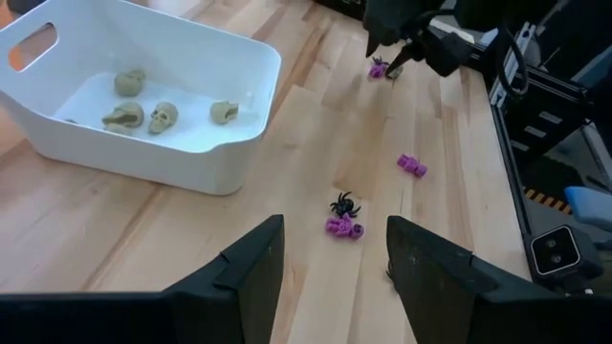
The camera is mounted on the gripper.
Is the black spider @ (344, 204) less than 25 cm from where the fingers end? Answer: Yes
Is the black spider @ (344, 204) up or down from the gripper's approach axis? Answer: Down
